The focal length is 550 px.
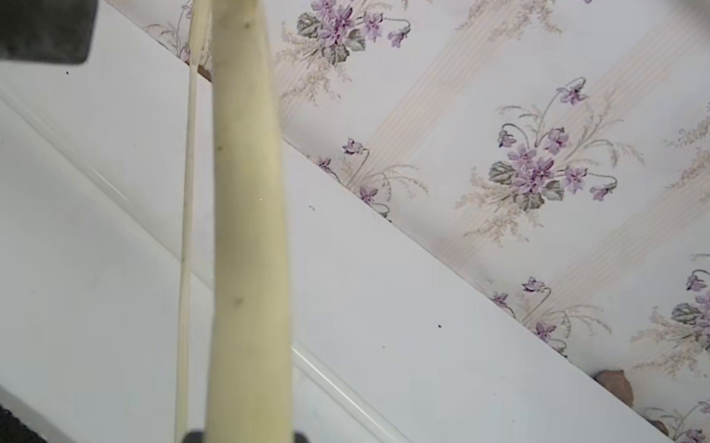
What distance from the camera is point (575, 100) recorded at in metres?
0.538

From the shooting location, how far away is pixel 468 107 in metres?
0.552

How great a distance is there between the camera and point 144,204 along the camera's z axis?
1.277 ft

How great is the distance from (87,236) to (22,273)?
0.171 feet

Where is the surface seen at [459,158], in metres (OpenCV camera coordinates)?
(0.099, -0.062, 0.578)

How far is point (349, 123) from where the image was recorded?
0.574 meters

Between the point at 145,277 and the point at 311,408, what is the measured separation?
0.139 meters

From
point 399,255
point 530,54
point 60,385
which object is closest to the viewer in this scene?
point 60,385

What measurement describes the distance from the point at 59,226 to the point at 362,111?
0.327 metres

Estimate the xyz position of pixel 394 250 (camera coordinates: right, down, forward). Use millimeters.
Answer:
(33, 23, 558)

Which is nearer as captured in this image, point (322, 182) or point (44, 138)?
point (44, 138)

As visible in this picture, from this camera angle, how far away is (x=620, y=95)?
1.738 feet

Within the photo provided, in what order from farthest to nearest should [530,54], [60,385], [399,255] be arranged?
[399,255], [530,54], [60,385]

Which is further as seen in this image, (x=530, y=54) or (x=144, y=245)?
(x=530, y=54)

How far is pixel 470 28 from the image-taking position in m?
0.516

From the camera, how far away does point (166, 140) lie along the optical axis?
44.3cm

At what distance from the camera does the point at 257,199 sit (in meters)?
0.082

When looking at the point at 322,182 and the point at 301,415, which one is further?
the point at 322,182

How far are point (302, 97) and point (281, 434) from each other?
1.693 feet

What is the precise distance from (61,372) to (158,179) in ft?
0.553

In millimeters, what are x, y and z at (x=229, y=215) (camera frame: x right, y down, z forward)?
(-19, -1, 81)

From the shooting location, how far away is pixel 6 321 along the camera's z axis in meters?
0.279
